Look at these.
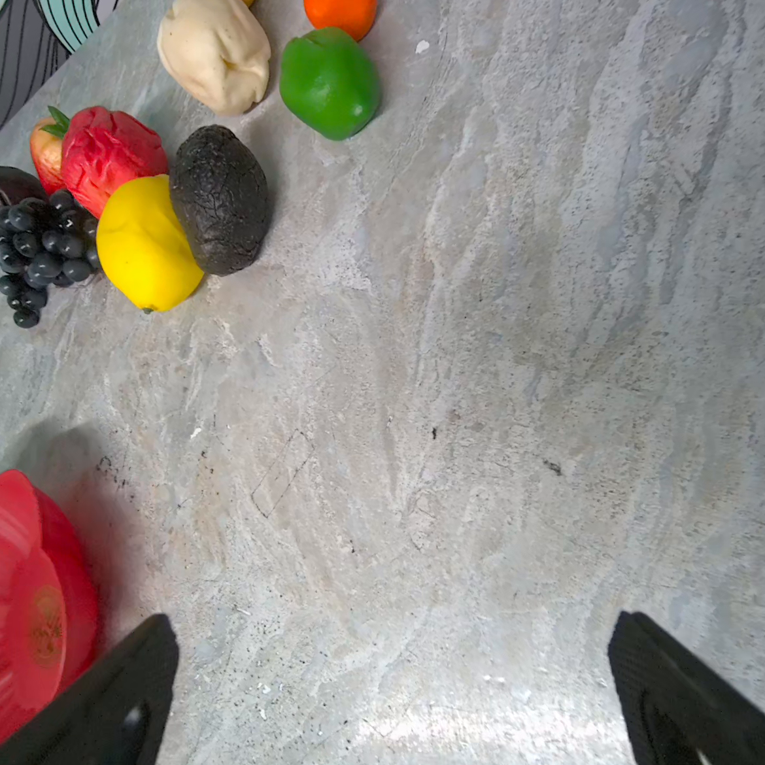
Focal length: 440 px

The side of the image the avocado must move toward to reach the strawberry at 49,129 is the left.
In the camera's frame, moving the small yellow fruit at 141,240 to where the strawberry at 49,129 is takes 124 mm left, 113 mm up and 85 mm forward.
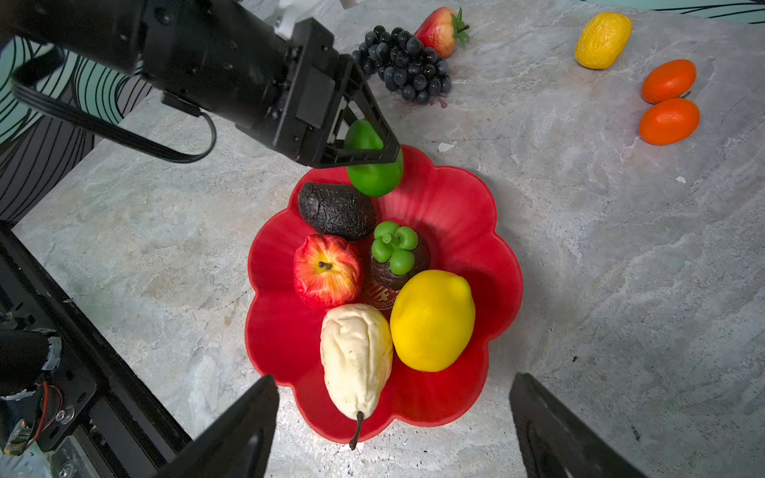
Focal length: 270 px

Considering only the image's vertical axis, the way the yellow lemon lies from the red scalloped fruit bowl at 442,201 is down.
